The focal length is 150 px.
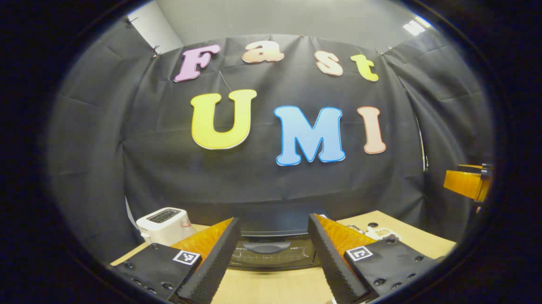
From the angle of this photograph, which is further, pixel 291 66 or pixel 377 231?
pixel 291 66

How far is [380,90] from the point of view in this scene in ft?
2.522

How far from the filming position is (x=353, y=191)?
2.363ft

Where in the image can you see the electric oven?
(271,251)

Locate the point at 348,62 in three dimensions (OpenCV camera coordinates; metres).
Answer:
(0.528, -0.692, 0.750)

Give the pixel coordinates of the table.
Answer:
(273, 291)

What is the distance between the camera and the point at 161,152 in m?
0.647

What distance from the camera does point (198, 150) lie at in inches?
26.28

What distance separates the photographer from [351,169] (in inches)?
28.36

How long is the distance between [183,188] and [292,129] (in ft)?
2.126

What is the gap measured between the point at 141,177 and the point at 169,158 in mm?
264

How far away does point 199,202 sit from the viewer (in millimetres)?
673

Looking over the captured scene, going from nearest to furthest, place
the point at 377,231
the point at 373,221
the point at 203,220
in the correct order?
the point at 377,231 < the point at 373,221 < the point at 203,220

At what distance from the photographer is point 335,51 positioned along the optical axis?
74.6 centimetres

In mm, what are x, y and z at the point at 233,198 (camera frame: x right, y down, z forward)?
(-182, 258, 690)

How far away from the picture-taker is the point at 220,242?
0.088 meters

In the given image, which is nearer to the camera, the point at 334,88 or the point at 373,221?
the point at 373,221

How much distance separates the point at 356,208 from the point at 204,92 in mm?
1141

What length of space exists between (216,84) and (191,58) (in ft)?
1.327
